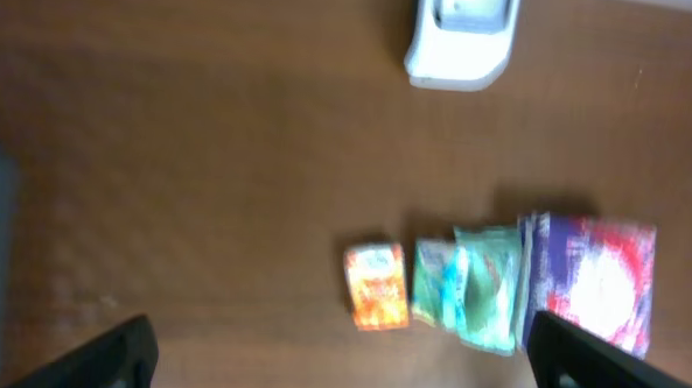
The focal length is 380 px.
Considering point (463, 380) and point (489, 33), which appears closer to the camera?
point (489, 33)

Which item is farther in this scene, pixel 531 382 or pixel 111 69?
pixel 531 382

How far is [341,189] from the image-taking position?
39.4 centimetres

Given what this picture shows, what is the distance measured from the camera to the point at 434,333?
1.314 ft

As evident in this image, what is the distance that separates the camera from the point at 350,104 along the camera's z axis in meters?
0.398

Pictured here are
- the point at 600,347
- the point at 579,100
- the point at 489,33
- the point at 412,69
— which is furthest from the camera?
the point at 579,100

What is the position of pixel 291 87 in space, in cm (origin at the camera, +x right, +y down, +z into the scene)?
(-5.6, -10.9, 39.1)

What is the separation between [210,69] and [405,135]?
0.691 feet

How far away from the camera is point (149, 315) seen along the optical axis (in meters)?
0.366

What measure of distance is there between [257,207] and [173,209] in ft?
0.268

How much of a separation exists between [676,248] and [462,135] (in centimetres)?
29.4

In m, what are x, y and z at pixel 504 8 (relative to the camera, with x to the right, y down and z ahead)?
(0.145, -0.170, 0.347)

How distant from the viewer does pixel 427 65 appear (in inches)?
14.88

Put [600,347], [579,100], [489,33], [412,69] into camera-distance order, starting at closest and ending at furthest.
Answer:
1. [600,347]
2. [489,33]
3. [412,69]
4. [579,100]

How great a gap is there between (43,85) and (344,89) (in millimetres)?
292

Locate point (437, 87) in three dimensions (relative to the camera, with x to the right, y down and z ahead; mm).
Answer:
(98, -115, 410)

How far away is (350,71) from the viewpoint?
0.399 m

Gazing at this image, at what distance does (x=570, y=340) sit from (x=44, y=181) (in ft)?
1.443

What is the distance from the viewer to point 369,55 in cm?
40.2

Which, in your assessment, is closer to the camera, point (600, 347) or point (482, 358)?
point (600, 347)

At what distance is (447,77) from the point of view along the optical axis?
0.406 meters

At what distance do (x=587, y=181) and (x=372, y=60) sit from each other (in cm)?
27.9

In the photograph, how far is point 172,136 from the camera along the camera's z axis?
376 mm
